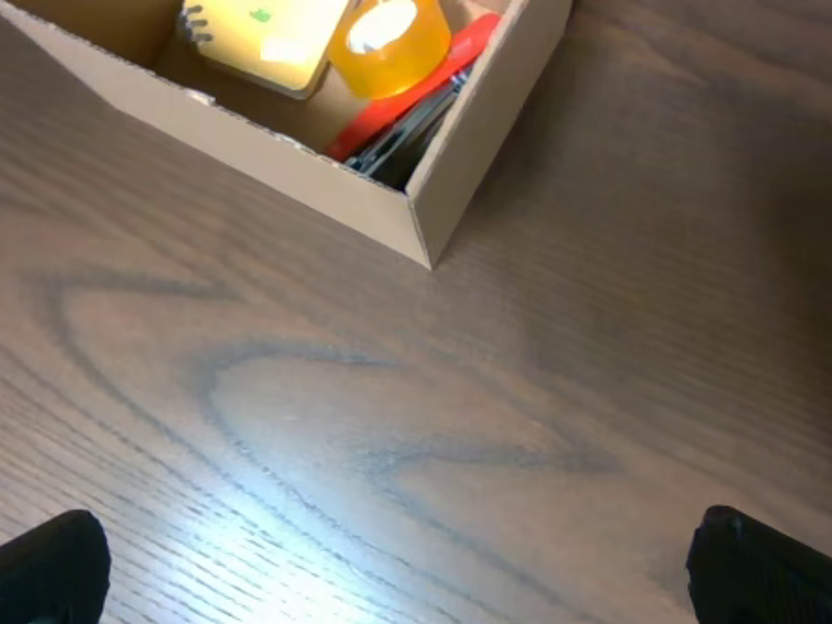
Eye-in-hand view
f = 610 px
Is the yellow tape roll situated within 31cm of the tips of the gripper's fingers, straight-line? yes
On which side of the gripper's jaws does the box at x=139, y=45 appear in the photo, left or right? left
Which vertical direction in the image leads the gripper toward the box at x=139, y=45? up
